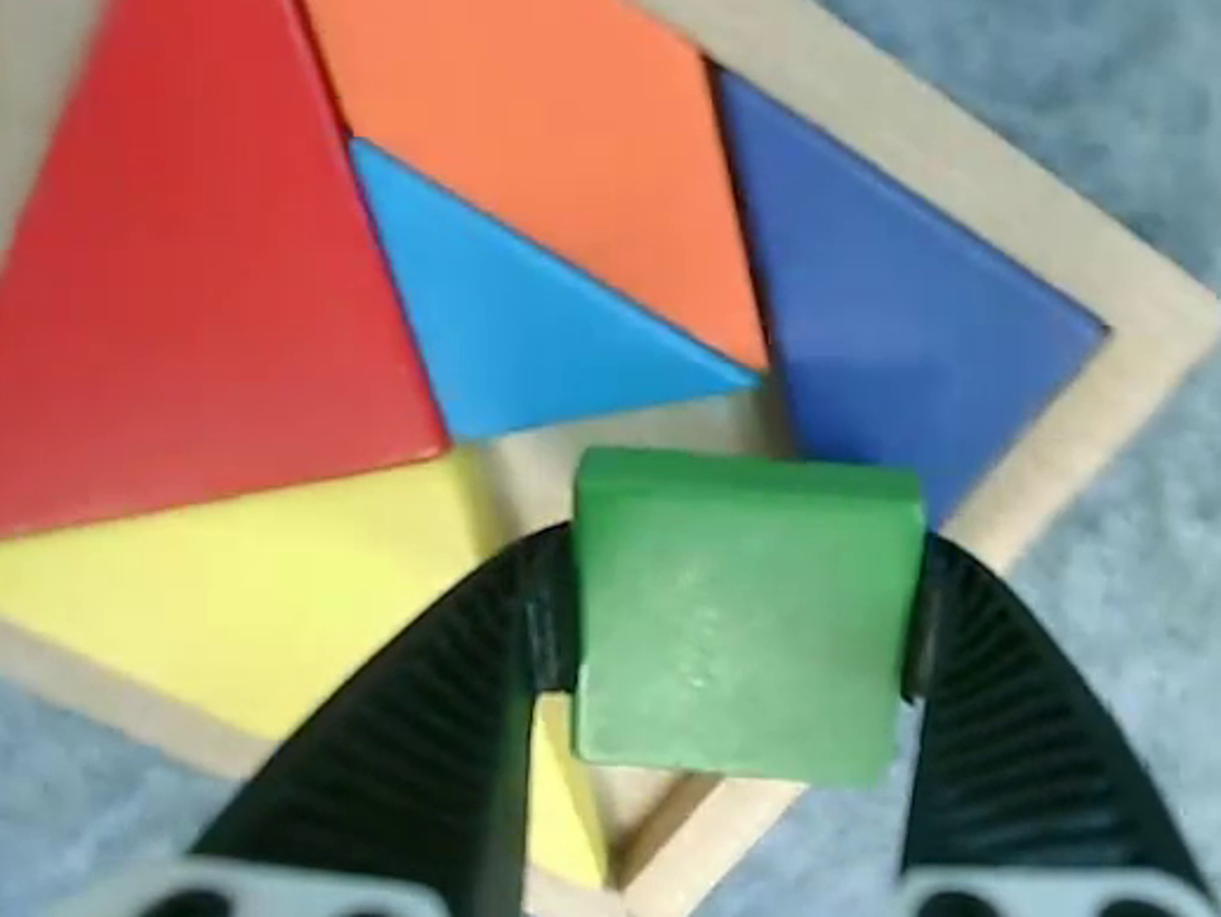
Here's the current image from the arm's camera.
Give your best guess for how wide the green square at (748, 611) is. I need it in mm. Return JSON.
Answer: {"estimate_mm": 34}
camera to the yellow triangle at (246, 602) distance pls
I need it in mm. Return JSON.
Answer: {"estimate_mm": 128}
